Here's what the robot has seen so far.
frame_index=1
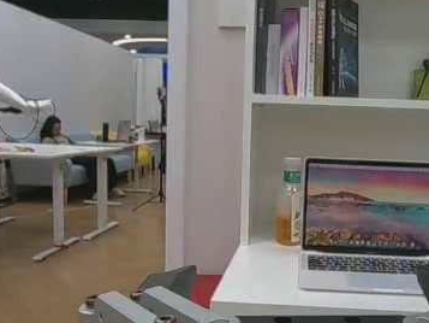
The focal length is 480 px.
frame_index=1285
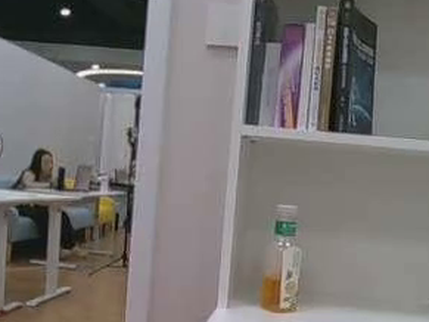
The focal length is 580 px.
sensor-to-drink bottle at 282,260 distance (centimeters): 105
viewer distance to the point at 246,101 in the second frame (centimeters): 109
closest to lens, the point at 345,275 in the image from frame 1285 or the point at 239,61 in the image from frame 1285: point at 239,61 in the image from frame 1285
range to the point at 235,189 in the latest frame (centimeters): 105
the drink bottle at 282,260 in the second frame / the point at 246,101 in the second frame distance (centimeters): 30
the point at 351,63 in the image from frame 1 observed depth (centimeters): 116
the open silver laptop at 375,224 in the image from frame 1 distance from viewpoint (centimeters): 95
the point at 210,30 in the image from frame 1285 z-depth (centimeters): 132
